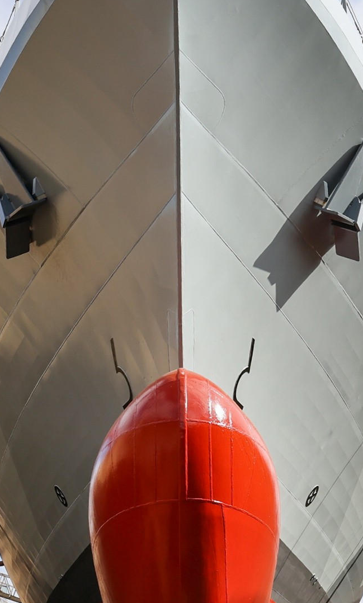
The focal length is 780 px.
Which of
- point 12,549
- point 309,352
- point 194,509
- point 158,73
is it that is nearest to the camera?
point 194,509

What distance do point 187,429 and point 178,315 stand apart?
85 centimetres

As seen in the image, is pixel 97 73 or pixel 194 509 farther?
pixel 97 73

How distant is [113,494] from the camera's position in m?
3.92

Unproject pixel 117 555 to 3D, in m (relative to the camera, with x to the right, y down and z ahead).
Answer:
(-0.31, 1.23, 3.90)

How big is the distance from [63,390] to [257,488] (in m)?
1.79

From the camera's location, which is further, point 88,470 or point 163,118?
point 88,470

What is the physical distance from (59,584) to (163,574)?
8.78ft

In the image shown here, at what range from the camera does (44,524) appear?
597 centimetres

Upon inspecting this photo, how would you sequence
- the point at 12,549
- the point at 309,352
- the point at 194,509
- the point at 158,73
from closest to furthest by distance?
the point at 194,509 → the point at 158,73 → the point at 309,352 → the point at 12,549

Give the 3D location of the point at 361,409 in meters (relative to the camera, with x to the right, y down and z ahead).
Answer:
(1.32, 0.78, 5.80)

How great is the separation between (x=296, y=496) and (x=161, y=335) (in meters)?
1.59

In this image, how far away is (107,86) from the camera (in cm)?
458

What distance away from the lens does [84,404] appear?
5.14m

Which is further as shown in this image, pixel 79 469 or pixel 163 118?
pixel 79 469

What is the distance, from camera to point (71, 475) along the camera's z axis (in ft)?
17.9

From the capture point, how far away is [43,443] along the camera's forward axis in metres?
5.62

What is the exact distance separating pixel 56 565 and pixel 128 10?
403 cm

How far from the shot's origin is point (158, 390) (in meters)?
4.02

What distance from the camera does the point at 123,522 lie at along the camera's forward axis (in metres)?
3.84

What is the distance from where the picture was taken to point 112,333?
16.0ft

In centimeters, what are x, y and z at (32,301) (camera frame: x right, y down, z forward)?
(-101, -1, 536)

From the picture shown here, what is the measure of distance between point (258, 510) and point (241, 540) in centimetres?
19
